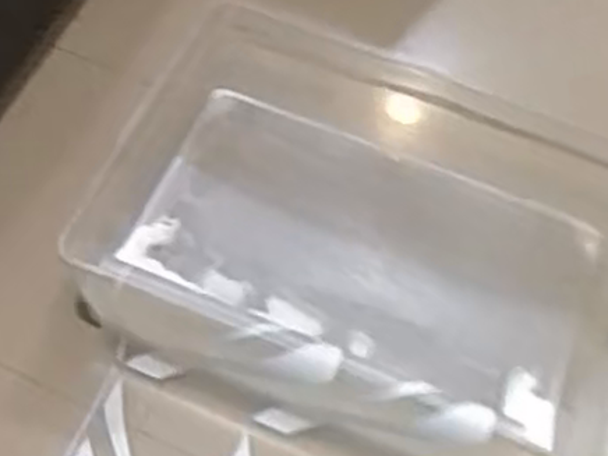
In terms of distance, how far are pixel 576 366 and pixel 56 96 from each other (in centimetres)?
103.4

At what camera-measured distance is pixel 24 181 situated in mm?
1754

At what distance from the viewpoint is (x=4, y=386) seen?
1.480 meters

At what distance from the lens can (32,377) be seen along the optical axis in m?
1.497

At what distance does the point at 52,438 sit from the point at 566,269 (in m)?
0.837

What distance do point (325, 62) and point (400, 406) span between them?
0.668m

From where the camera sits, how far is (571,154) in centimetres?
173.4

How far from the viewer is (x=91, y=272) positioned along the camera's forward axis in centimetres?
138.0

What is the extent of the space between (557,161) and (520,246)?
17.4cm

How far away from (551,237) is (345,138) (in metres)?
0.397

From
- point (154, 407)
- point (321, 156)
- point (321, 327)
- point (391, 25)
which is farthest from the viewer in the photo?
point (391, 25)

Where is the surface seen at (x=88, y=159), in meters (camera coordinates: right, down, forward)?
(-0.382, -0.121, 1.757)

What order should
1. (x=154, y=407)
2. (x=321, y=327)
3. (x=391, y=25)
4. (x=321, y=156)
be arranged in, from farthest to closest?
(x=391, y=25) > (x=321, y=156) > (x=321, y=327) > (x=154, y=407)

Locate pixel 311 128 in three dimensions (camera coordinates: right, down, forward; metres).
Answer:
(0.013, -0.179, 1.818)

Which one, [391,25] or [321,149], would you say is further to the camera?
[391,25]

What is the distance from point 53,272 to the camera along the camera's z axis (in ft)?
5.270

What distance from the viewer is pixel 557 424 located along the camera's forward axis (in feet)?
5.083

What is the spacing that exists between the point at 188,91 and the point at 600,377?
822 mm

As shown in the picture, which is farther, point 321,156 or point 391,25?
point 391,25

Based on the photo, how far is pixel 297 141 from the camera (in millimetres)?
1803

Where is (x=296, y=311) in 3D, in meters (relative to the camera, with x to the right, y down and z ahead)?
(-0.013, 0.136, 1.640)

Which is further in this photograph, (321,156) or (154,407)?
(321,156)

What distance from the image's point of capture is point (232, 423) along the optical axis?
4.799 ft
